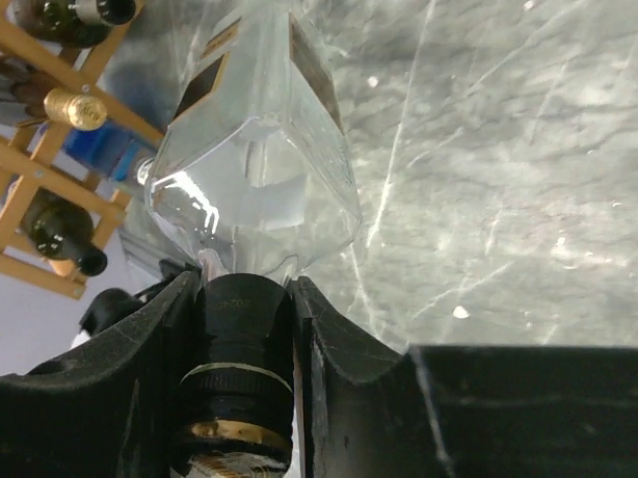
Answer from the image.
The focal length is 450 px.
Q: Trimming the picture strip by strip from its top, does the dark green bottle @ (x=58, y=222) survive longer than the wine bottle @ (x=18, y=96)?
A: Yes.
Q: Working up from the photo's lower edge, would the wine bottle @ (x=18, y=96) be met sooner than the dark green bottle @ (x=58, y=222)?
A: No.
